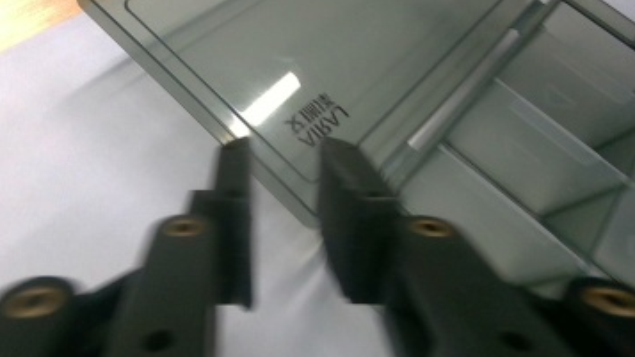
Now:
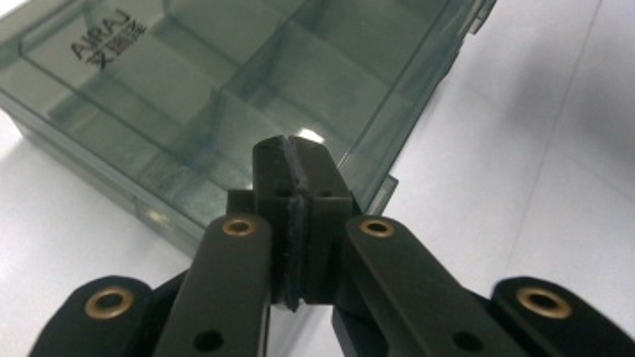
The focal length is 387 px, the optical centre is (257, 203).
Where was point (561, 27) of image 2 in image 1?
out of view
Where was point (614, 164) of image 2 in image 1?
out of view
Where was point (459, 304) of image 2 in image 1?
on the gripper
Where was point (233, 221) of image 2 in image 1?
on the gripper
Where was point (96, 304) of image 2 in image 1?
on the gripper
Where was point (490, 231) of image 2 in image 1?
out of view
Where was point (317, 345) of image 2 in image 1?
out of view
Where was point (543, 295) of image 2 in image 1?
on the gripper
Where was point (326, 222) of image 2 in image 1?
on the gripper
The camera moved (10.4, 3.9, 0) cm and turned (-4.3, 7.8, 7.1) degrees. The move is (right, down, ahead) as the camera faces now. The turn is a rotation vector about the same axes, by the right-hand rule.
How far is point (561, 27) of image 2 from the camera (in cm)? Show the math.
In image 1: out of view, so can't triangulate
Depth by eye ≈ 27.9 cm
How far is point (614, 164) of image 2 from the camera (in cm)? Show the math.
In image 1: out of view, so can't triangulate
Depth by eye ≈ 23.7 cm
